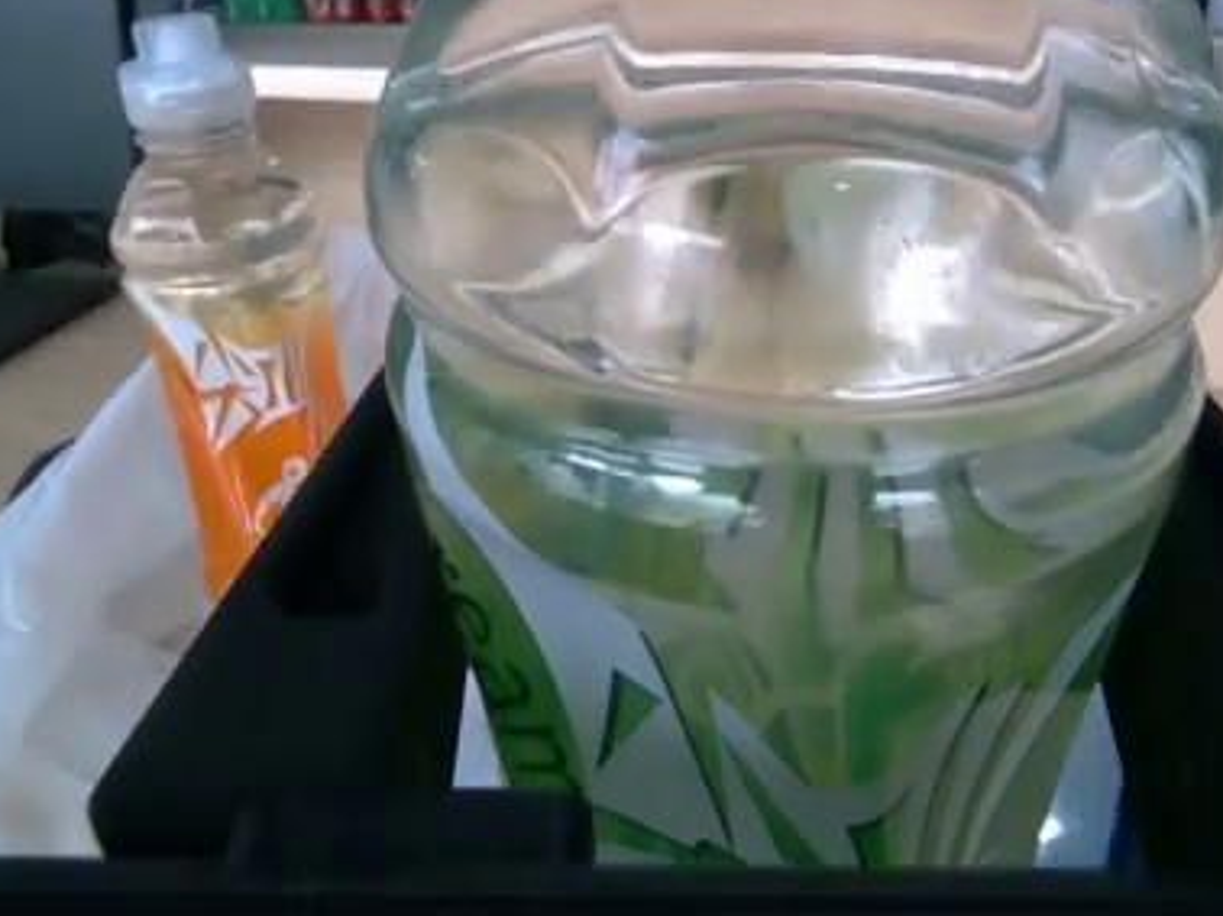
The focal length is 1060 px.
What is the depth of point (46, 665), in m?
0.370
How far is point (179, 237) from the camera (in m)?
0.350
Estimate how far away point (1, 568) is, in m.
0.382
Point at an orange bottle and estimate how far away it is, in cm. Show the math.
Position in the image: (218, 224)
Opposite edges: (150, 317), (324, 269)
Span in the image = √((324 − 150)² + (317 − 269)²) = 180 px
True span ≈ 5.9 cm
Depth = focal length × true span ÷ span in the image = 1060 × 5.9 ÷ 180 = 34.7 cm
